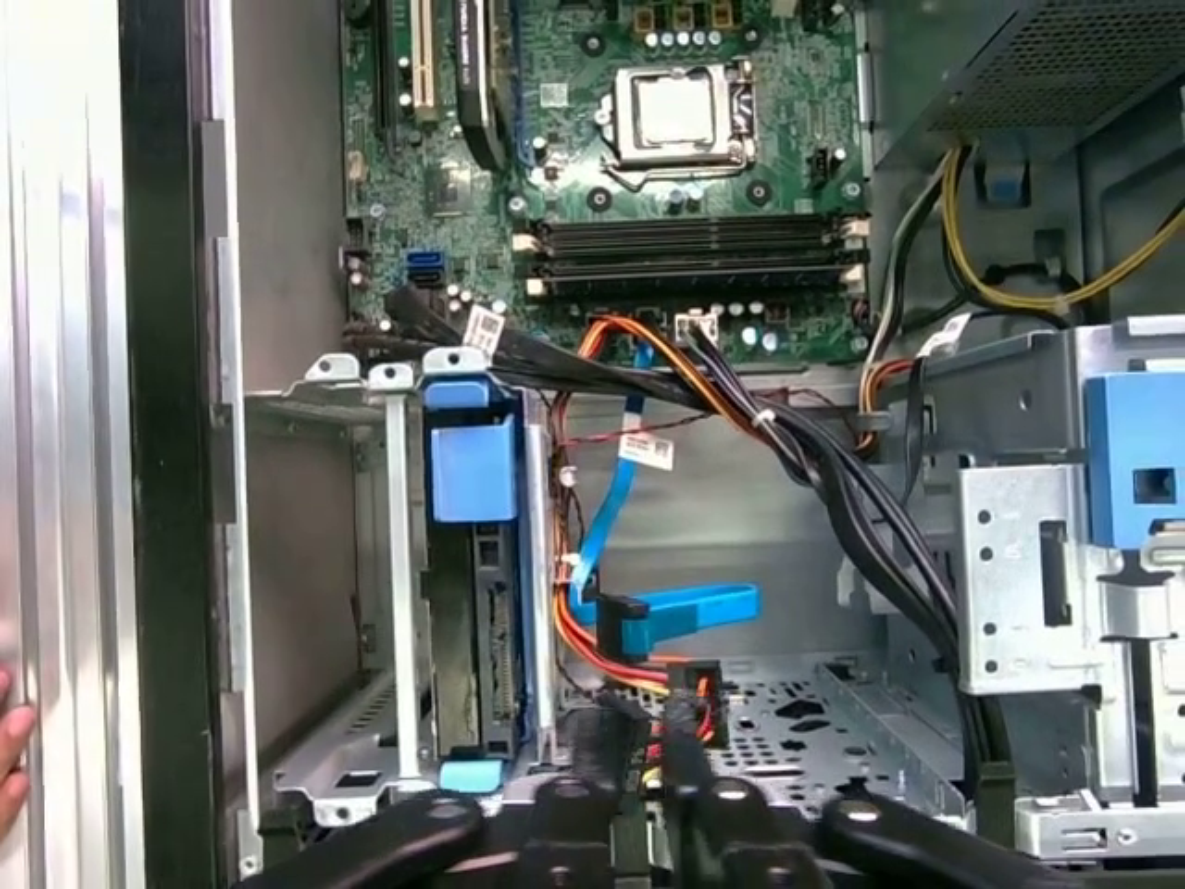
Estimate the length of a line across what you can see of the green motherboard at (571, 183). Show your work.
Physical size ≈ 24.4 cm
Edge pixels: (345, 183), (863, 183)
Apparent size = 863 - 345 = 518 px
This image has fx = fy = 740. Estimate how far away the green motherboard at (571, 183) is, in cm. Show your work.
Depth = focal length * physical size / apparent size = 740 * 24.4 / 518 = 34.9 cm
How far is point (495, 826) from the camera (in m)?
0.105
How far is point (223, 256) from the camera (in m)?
0.194
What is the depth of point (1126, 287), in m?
0.314
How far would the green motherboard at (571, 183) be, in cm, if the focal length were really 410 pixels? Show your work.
Depth = focal length * physical size / apparent size = 410 * 24.4 / 518 = 19.3 cm
